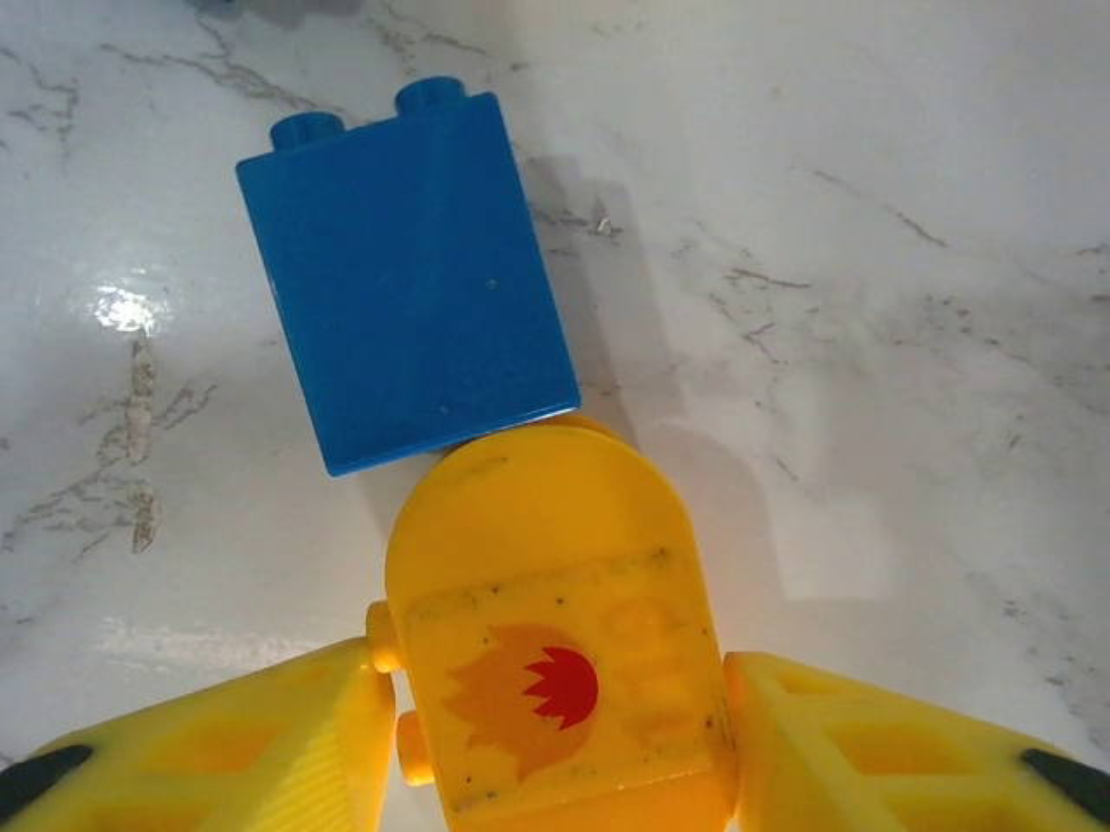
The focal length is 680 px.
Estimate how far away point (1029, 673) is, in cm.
11.9
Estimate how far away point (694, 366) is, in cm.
11.3
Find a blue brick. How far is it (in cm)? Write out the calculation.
Pixel: (408, 278)
Opposite edges: (363, 127), (457, 443)
Apparent size = sqrt((457 - 363)**2 + (443 - 127)**2) = 330 px
Physical size ~ 3.8 cm
Distance = focal length * physical size / apparent size = 680 * 3.8 / 330 = 7.8 cm
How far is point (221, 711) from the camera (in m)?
0.071
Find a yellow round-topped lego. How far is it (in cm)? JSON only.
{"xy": [541, 555], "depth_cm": 8.0}
